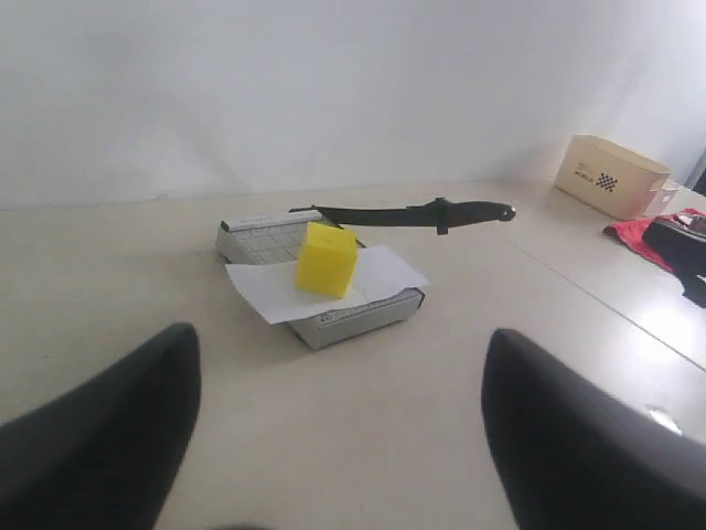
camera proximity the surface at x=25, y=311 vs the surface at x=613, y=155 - the surface at x=25, y=311
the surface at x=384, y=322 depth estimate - 66.6 centimetres
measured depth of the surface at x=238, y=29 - 71.2 centimetres
